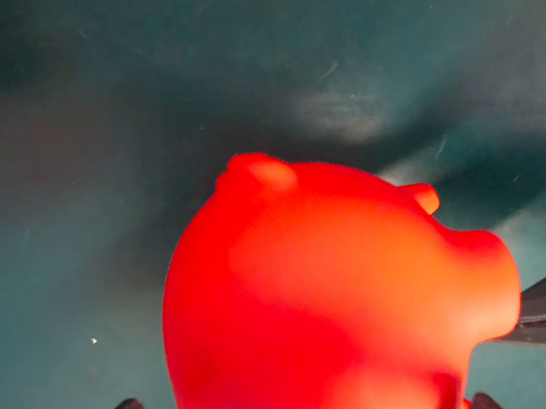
measured fingertip distance to the red piggy bank - 0.022m
